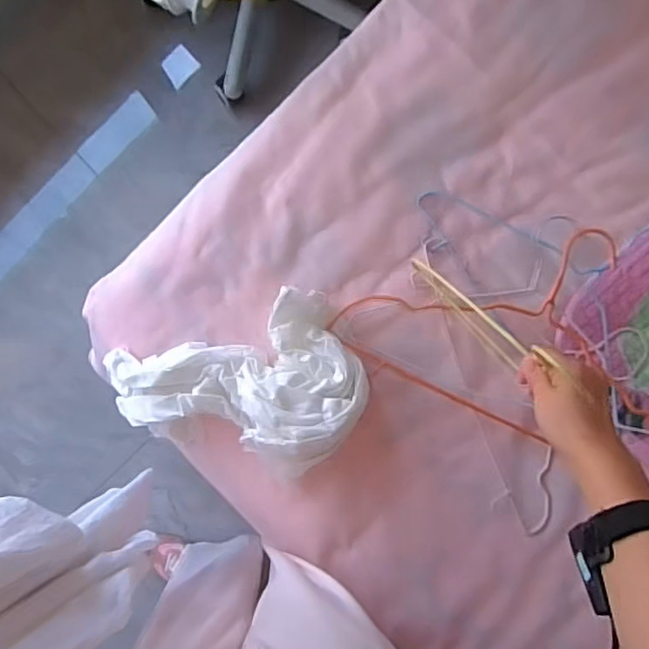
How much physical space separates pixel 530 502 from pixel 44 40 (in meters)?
1.268

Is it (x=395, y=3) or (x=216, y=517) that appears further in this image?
(x=216, y=517)

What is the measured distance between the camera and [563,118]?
80.3 cm

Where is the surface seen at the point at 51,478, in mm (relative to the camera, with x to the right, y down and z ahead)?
(-576, 325, 1235)

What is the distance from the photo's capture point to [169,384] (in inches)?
29.68

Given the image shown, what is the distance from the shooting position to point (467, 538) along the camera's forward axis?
0.772m

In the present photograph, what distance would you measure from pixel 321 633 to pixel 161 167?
40.35 inches

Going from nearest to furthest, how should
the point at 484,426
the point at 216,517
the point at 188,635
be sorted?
the point at 188,635
the point at 484,426
the point at 216,517

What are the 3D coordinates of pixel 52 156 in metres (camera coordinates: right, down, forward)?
(-0.626, -0.381, 1.406)

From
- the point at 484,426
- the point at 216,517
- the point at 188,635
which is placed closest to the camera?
the point at 188,635

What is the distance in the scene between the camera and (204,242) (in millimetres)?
810

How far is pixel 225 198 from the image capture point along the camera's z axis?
2.670 feet

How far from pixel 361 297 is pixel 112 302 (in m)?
0.328

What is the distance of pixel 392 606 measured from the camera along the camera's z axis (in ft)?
2.518

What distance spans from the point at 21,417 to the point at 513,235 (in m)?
1.027

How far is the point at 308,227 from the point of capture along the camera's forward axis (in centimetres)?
80.8

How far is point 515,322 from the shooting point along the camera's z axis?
32.09 inches

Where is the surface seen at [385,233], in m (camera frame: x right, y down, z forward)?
(0.071, -0.110, 0.805)

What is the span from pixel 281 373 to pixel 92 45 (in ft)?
3.256

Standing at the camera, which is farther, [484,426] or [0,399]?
[0,399]

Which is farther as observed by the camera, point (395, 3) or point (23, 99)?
point (23, 99)

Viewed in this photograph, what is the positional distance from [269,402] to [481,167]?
0.387 m

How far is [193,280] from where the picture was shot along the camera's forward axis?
803 millimetres
